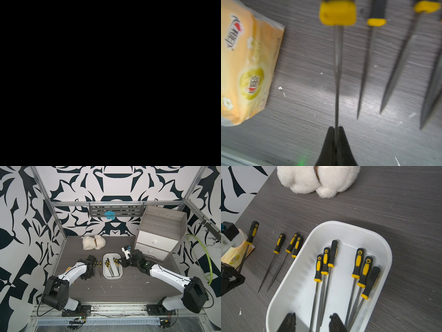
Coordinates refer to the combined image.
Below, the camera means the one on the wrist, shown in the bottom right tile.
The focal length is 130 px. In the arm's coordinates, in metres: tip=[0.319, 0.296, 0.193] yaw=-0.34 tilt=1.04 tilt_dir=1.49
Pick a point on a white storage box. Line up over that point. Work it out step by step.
White storage box: at (335, 225)
Where the gripper would land: (352, 322)
Gap right in the picture ~ -0.002 m
Gap up in the picture ~ 0.169 m
Picture right, in the arm's axes = (cos(yaw), sin(yaw)) = (cos(-0.34), sin(-0.34)) = (0.943, -0.333)
Picture up, in the arm's axes = (-sin(yaw), cos(yaw)) = (0.333, 0.943)
Move = gap right * picture right + gap up * picture up = -0.002 * (0.943, -0.333) + 0.169 * (0.333, 0.943) = (0.054, 0.160) m
Goal = tip + move = (0.319, 0.296) + (0.054, 0.160) = (0.373, 0.456) m
Distance to move = sqrt(0.054**2 + 0.160**2) = 0.169 m
Lined up before the move (within 0.02 m)? 0.169 >= 0.02, so no
